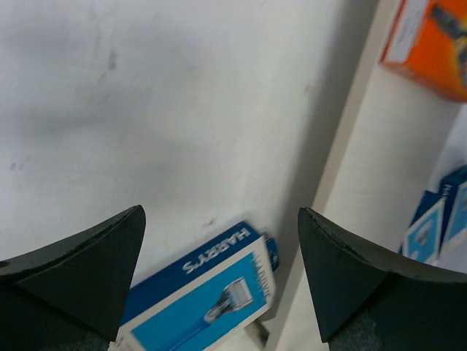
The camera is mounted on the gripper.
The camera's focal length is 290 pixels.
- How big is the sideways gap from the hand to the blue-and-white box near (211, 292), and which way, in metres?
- 0.015m to the left, roughly.
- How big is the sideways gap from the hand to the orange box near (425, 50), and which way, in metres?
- 0.161m to the right, roughly.
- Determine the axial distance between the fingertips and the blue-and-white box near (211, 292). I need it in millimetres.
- Looks like 11mm.
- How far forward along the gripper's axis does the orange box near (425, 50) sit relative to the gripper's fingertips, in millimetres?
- 148mm more.
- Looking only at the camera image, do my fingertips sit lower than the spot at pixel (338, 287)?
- No.
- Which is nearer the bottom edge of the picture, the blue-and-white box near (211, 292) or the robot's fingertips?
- The blue-and-white box near (211, 292) is closer to the bottom edge than the robot's fingertips.
